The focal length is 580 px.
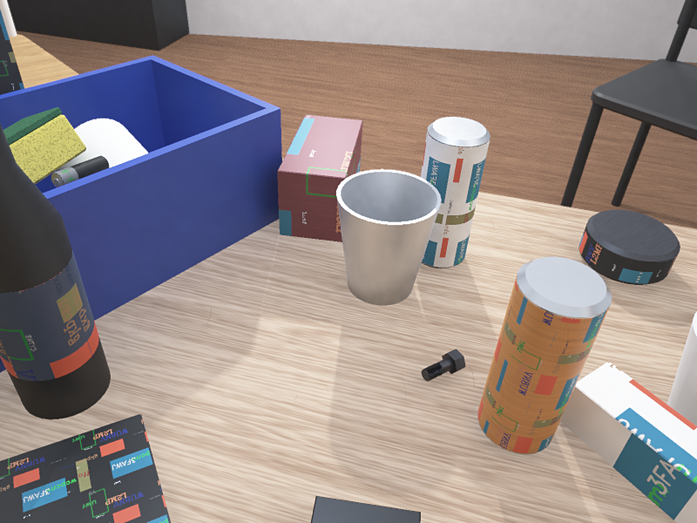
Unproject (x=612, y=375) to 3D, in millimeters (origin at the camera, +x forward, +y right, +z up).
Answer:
(401, 183, -79)

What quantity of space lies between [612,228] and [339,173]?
26.9 centimetres

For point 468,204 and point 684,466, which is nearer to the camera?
point 684,466

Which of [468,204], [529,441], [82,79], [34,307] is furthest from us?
[82,79]

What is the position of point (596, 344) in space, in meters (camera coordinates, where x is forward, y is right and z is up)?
(0.480, 0.206, -0.069)

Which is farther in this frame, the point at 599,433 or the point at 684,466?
the point at 599,433

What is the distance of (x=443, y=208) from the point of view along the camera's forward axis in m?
0.51

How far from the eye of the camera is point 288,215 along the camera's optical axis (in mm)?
568

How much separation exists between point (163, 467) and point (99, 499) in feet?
0.14

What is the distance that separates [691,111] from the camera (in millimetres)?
1286

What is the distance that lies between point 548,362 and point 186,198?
323 mm

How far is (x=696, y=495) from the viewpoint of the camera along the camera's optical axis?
340mm

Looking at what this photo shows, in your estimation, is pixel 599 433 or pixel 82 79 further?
pixel 82 79

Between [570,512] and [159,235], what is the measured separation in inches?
14.66

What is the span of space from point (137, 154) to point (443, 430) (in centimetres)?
36.4

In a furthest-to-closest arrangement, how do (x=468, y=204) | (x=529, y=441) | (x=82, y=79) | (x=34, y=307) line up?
(x=82, y=79)
(x=468, y=204)
(x=529, y=441)
(x=34, y=307)

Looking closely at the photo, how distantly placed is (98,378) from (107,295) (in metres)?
0.09

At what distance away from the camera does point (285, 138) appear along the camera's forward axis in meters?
2.12

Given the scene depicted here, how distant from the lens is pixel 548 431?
37.7cm

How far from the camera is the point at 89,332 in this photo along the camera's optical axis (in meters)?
0.39

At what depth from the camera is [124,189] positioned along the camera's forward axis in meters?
0.44

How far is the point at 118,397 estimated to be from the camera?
0.41m

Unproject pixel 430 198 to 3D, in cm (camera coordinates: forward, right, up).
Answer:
(48.8, 7.0, 5.3)
